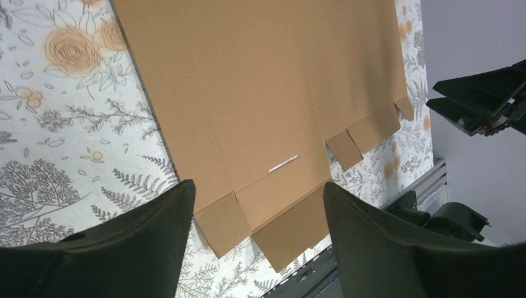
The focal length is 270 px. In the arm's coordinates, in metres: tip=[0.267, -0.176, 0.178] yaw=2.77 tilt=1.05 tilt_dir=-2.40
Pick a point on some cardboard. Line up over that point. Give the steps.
Cardboard: pixel (273, 76)
Spot straight below the gripper: (164, 171)
Gap right in the image ≈ 0.143 m
Gap up in the image ≈ 0.126 m
Image right, in the arm's axes = (cos(yaw), sin(yaw)) = (cos(2.77), sin(2.77)) = (-0.932, 0.363)
Image up, in the arm's axes = (-sin(yaw), cos(yaw)) = (-0.363, -0.932)
Move = gap right × image right + gap up × image up = 0.143 × (-0.932, 0.363) + 0.126 × (-0.363, -0.932) = (-0.179, -0.066) m
Target = tip + move = (0.267, -0.176) + (-0.179, -0.066) = (0.088, -0.242) m
Distance to move = √((-0.179)² + (-0.066)²) = 0.191 m
Lined up before the move (within 0.02 m)? 0.191 ≥ 0.02, so no
